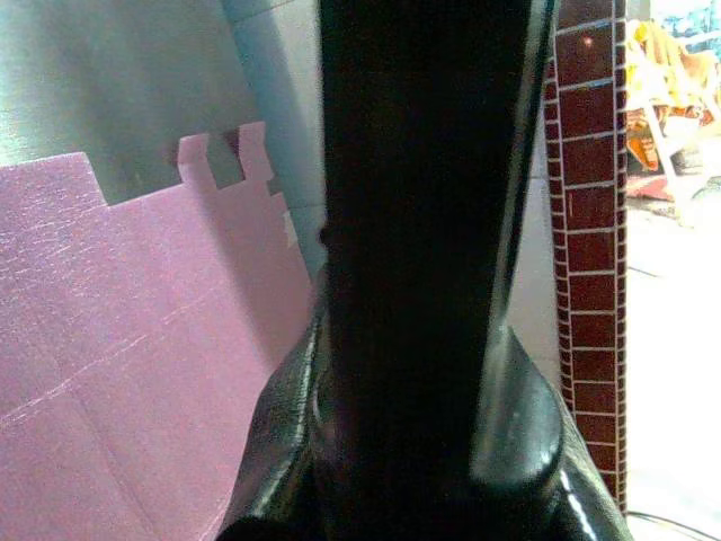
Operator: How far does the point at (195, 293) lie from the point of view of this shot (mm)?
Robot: Approximately 378mm.
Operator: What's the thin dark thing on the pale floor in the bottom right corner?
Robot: It looks like a cable or cord.
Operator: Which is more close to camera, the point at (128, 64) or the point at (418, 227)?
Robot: Should be the point at (418, 227).
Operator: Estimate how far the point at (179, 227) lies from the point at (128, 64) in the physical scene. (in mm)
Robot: About 131mm apart.
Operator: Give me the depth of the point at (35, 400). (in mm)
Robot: 256mm from the camera.
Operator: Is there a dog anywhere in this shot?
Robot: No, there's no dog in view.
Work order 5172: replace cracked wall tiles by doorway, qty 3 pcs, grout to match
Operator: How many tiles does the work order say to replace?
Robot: The work order says to replace 3 tiles.
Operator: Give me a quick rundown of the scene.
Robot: A big black piece runs down the middle of the view, blocking much of it. On the left is a grey surface partly covered by a pink sheet with a ragged edge, and on the right is a strip of dark red tiles. Past that is a very bright, overexposed floor with a cluttered pile of yellow and orange items at the top.
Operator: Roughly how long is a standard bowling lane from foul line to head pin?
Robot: It's 60 feet, or about 18.3 m, from the foul line to the head pin.
